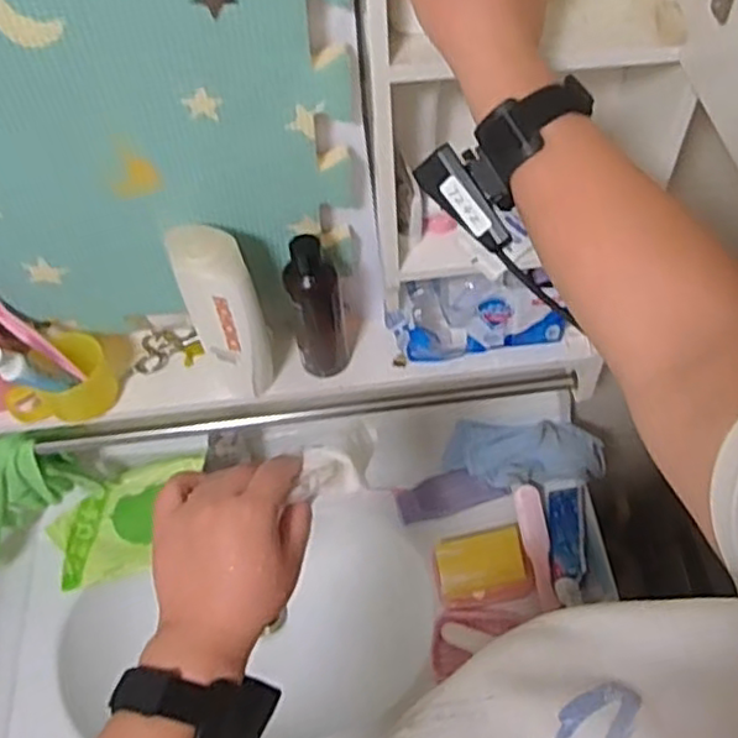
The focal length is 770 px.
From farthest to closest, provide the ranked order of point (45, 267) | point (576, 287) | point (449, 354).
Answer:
point (449, 354) → point (45, 267) → point (576, 287)

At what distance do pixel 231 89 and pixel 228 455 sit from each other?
0.527m

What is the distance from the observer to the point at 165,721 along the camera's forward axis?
427mm

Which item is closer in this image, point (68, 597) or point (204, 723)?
point (204, 723)

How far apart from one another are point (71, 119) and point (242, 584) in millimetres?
384

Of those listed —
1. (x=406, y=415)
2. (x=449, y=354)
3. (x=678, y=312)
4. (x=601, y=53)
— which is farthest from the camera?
(x=406, y=415)

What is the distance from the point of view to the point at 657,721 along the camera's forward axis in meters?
0.263

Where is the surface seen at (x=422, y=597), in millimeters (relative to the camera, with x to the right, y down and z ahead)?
(74, 303, 1031)

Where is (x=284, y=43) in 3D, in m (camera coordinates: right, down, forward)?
(-0.059, -0.237, 0.557)

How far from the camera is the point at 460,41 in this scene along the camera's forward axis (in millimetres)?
420

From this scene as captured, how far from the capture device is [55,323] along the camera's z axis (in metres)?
0.870

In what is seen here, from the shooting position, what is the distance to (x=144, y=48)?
1.846 feet

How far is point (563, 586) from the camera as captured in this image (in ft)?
3.187

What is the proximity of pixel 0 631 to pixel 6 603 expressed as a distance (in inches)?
1.29

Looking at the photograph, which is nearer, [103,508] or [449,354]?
[449,354]

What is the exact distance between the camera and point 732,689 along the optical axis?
24.8 cm

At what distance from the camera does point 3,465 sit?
94.5cm

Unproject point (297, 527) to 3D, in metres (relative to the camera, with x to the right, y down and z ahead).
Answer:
(-0.044, 0.101, 0.506)

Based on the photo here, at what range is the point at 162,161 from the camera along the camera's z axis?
0.663 m

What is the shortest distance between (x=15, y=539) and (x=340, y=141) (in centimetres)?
74.0

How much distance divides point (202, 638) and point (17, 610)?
726 millimetres

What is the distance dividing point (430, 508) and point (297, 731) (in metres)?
0.330

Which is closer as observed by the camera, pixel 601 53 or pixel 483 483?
pixel 601 53
